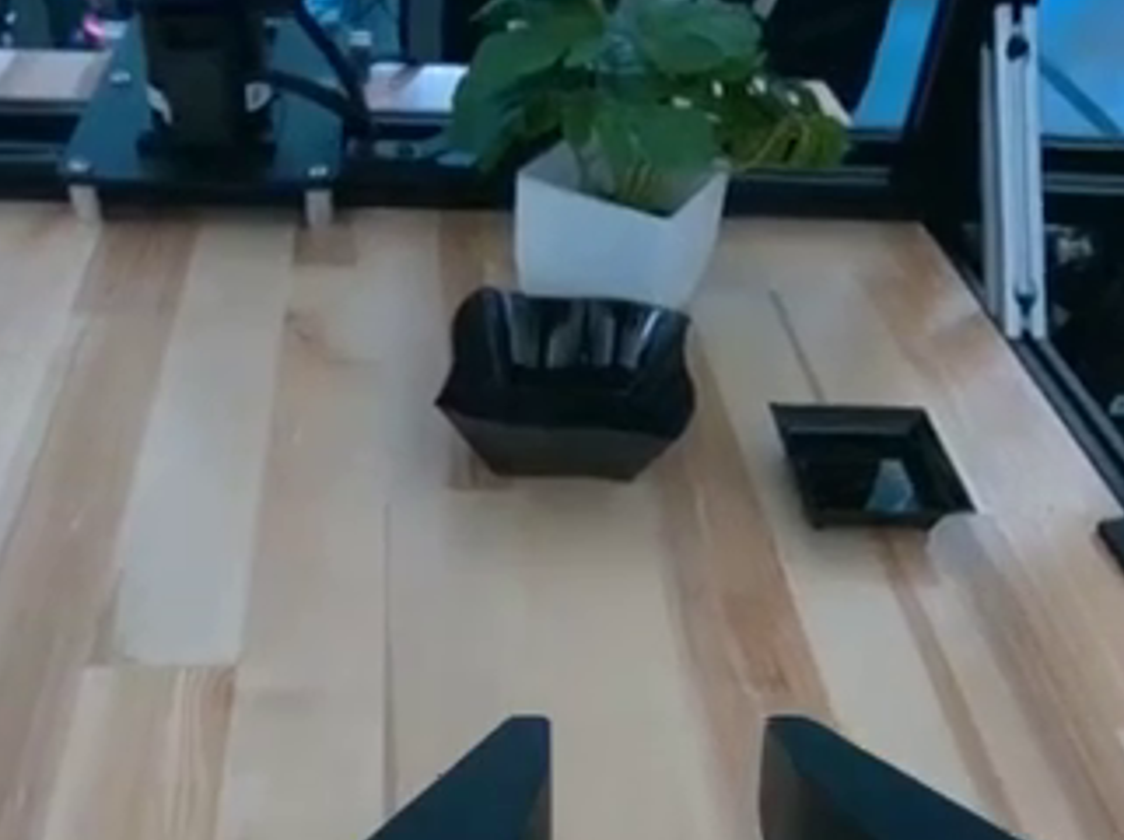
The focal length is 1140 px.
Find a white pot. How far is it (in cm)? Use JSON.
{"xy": [618, 243], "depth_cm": 44.2}
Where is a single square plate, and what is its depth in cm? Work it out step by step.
Position in the image: (870, 463)
Endpoints: (789, 465), (954, 465)
Size in pixels = 954 - 789 = 165 px
Physical size ≈ 6.0 cm
Depth = focal length · physical size / size in pixels = 1140 · 6.0 / 165 = 41.5 cm
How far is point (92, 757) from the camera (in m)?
0.310
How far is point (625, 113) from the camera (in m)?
0.406
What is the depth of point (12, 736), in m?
0.313
